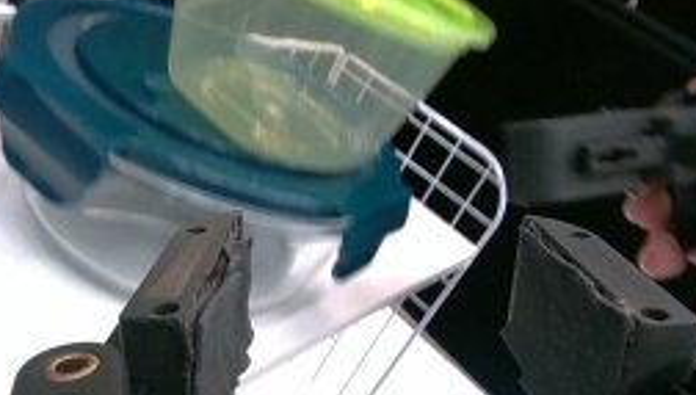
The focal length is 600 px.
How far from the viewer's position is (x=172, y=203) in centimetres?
17.0

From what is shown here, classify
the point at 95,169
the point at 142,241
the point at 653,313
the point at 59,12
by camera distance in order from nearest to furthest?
the point at 653,313 → the point at 95,169 → the point at 142,241 → the point at 59,12

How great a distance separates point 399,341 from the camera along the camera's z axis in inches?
23.86

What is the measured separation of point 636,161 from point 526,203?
0.112 ft

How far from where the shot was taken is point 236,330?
96 millimetres

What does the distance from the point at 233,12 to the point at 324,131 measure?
44mm

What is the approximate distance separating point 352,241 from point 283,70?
0.193ft

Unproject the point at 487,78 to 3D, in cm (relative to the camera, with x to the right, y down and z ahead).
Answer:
(28.6, -24.3, 127.0)

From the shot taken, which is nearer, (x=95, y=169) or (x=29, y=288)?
(x=95, y=169)

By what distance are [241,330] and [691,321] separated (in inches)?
2.62

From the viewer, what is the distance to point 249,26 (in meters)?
0.176

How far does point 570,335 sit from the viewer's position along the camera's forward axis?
0.089 meters

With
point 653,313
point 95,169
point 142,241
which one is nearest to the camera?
point 653,313

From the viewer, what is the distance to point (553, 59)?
1196mm

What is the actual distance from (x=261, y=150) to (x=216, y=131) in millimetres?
15

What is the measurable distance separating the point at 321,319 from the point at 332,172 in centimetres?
7.8

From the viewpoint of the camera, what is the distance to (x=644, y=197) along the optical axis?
21.4 cm

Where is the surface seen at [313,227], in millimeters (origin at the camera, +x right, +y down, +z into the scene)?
(-11, 10, 184)

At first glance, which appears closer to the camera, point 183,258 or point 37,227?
point 183,258

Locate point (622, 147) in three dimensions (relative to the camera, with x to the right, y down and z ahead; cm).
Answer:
(8.0, -1.4, 18.0)

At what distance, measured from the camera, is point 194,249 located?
9.2cm

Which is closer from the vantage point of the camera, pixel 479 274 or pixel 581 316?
pixel 581 316

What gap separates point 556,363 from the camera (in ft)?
0.307
